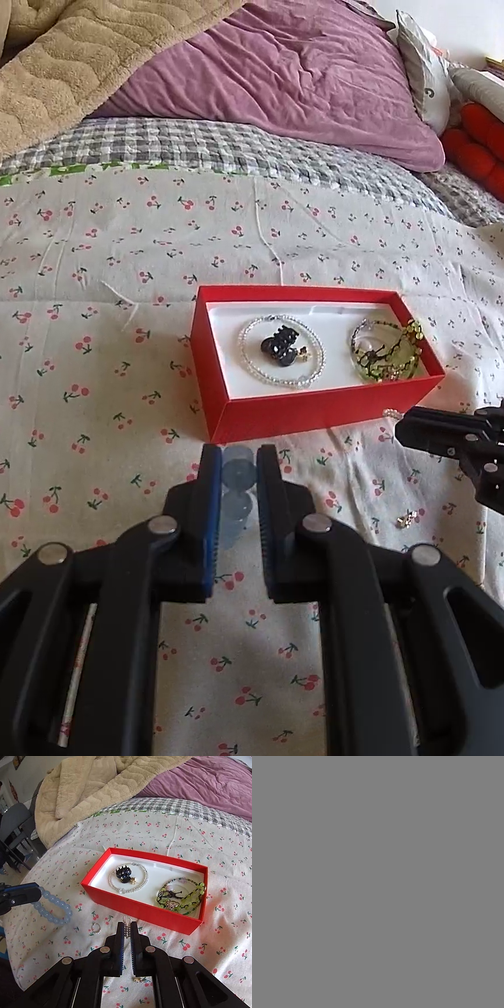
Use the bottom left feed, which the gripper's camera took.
Prompt: closer one? the dark clip @ (124, 874) / the point at (179, 899)
Response: The point at (179, 899)

Prompt: If you measured from the camera, would the red box @ (143, 911) or the point at (73, 907) be closer?
Response: The red box @ (143, 911)

Prompt: Which is farther from the spot the photo was taken from, the point at (82, 960) or the point at (96, 814)?
Response: The point at (96, 814)

Prompt: What is the depth value of the point at (77, 852)?
Response: 34 cm

Prompt: Let me know the depth of the point at (200, 809).
Response: 33 cm

Prompt: Tell me the distance between the point at (82, 960) and the dark clip @ (124, 874).
Response: 14 cm

